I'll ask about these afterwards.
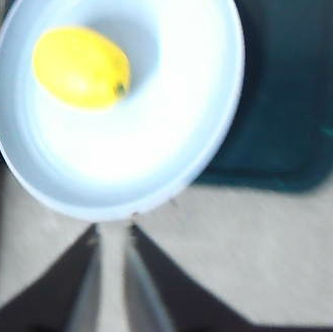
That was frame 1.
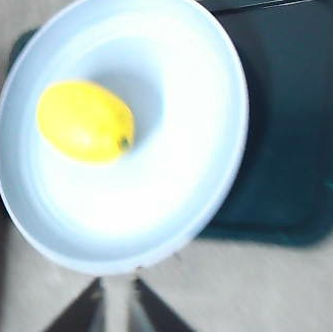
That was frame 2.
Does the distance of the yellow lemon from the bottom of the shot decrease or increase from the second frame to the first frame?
Increase
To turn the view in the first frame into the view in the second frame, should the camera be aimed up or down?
Up
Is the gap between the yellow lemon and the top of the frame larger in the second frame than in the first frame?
Yes
